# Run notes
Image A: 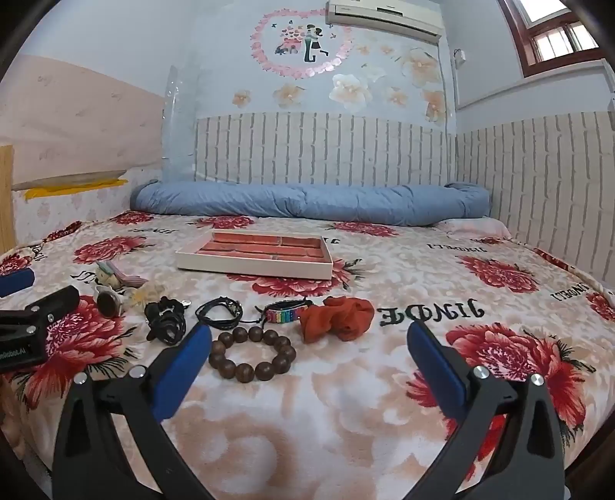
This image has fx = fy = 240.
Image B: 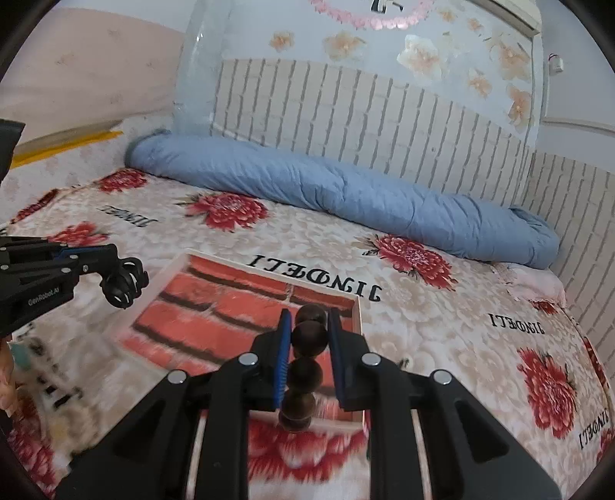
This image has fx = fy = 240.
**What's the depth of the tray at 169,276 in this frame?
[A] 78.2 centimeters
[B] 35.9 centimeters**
B

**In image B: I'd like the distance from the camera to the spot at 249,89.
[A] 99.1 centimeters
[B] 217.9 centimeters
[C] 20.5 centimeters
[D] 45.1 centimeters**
A

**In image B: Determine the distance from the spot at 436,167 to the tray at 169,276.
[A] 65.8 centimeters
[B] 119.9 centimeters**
B

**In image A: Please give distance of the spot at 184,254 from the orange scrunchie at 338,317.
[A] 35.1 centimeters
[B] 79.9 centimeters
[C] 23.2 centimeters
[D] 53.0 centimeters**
A

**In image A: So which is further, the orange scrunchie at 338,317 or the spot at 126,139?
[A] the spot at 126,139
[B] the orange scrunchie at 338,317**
A

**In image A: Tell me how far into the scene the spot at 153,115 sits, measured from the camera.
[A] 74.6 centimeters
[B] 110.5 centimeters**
B

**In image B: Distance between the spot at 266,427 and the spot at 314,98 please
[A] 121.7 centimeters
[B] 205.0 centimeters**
A

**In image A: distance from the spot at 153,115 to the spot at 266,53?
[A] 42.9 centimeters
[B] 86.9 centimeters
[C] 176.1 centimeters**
B

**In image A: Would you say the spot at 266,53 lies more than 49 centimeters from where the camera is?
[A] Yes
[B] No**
A

